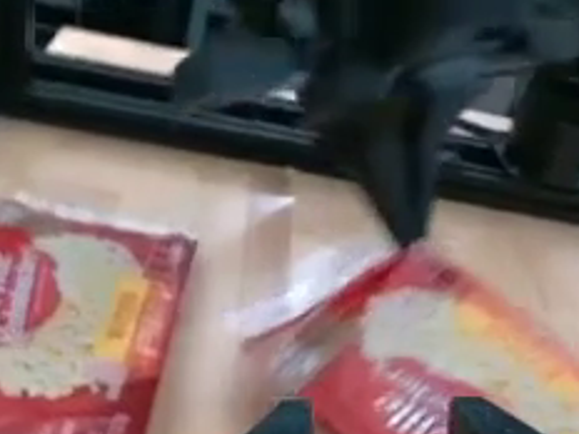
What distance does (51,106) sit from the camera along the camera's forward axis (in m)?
0.49

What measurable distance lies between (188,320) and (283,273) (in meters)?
0.07

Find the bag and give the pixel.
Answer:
[520,412]

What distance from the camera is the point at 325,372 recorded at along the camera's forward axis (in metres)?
0.30

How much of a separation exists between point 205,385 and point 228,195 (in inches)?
6.48

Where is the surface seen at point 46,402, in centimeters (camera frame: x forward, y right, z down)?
(27.1, -8.2, 6.3)

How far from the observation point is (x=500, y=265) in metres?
0.46

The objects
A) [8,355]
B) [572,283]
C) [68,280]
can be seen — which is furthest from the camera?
[572,283]

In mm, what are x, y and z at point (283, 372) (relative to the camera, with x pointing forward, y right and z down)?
(325, -3, 63)

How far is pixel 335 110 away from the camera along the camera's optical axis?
0.34 metres

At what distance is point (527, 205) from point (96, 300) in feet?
0.99

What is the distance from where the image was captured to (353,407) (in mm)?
288

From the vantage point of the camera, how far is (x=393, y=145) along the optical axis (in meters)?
0.35

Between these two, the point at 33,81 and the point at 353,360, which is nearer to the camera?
the point at 353,360

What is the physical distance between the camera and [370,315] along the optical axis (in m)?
0.32

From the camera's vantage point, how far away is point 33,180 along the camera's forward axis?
0.43 metres

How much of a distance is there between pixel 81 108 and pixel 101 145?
0.094ft

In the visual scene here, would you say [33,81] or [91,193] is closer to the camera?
[91,193]
